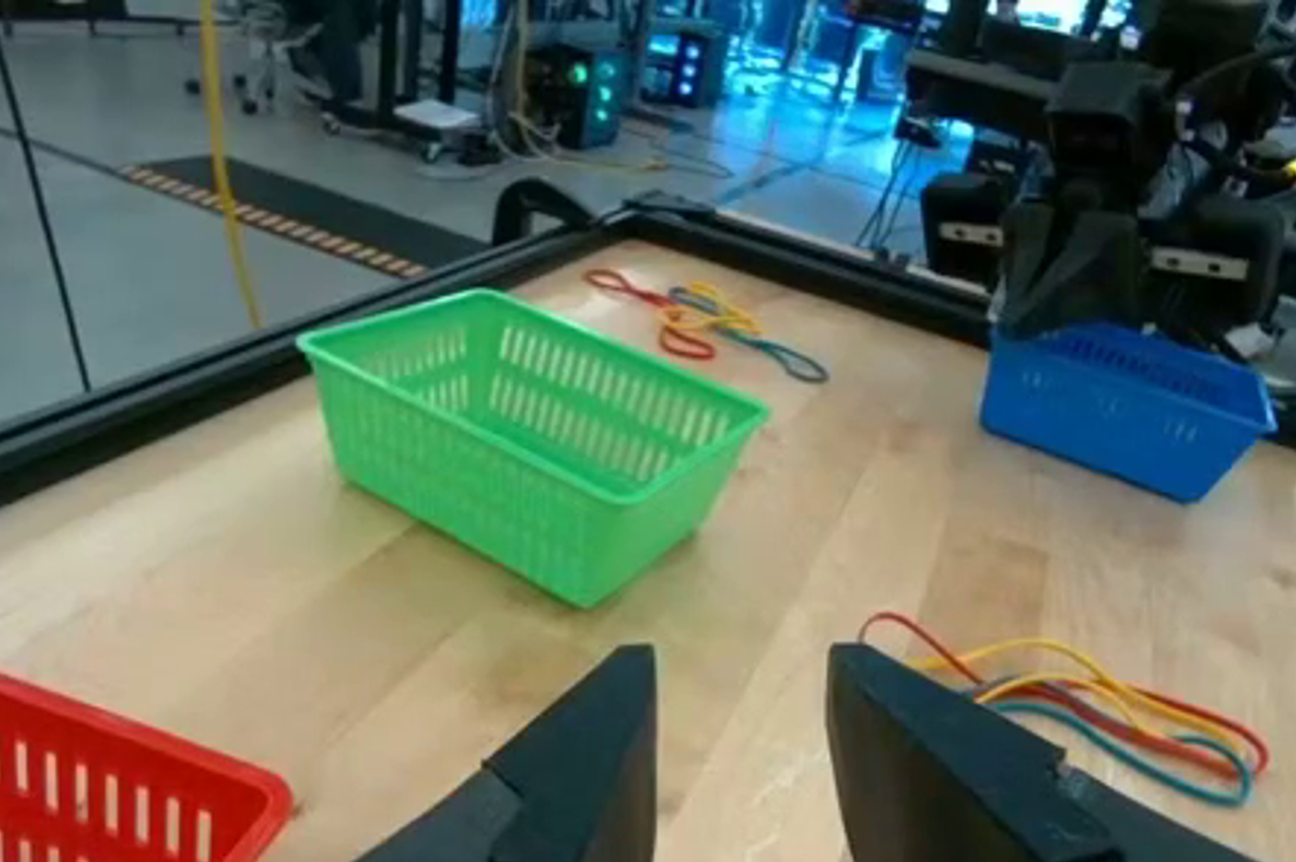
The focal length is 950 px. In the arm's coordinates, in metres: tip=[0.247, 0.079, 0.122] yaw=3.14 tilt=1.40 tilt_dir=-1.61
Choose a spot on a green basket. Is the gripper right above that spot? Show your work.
Green basket: at (538, 470)
Spot straight below the gripper: below the image
Error right in the image ≈ -0.035 m
Error up in the image ≈ 0.194 m
Image right, in the arm's axes = (cos(yaw), sin(yaw)) = (cos(3.14), sin(3.14)) = (-1.000, 0.002)
Image up, in the arm's axes = (-sin(yaw), cos(yaw)) = (-0.002, -1.000)
Move = error right · image right + error up · image up = -0.035 · (-1.000, 0.002) + 0.194 · (-0.002, -1.000) = (0.035, -0.194) m
New position = tip + move = (0.247, 0.079) + (0.035, -0.194) = (0.282, -0.115) m
Length of the move = √(0.035² + (-0.194)²) = 0.197 m
Lined up (within 0.02 m)? 0.197 ≥ 0.02, so no
